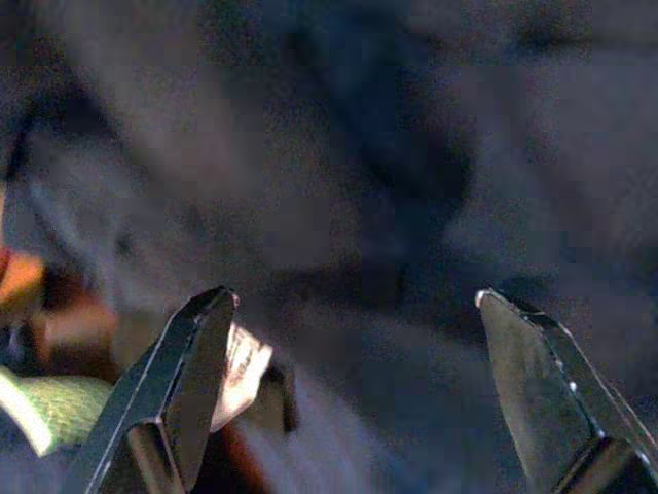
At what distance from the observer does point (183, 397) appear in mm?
73

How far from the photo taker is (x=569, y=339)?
79 mm

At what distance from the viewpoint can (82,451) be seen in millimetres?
62

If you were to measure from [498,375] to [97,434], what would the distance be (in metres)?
0.083

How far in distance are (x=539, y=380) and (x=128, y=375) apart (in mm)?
75

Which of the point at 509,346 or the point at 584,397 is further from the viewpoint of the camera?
the point at 509,346

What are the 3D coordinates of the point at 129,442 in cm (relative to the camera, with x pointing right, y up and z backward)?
(-3.0, -2.9, -6.3)

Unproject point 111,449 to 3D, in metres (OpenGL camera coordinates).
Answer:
(-0.031, -0.028, -0.061)

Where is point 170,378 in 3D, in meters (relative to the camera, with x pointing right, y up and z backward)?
(-0.026, -0.021, -0.071)

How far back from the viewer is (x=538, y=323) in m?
0.085

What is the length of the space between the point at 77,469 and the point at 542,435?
0.078 m

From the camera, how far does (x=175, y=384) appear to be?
0.230 ft

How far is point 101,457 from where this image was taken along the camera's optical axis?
6.0cm

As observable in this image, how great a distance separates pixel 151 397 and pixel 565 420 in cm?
6.9

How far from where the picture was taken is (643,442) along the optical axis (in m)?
0.063

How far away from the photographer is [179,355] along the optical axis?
0.246 feet

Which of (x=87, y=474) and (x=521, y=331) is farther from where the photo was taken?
(x=521, y=331)

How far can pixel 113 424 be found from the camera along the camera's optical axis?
0.064 m
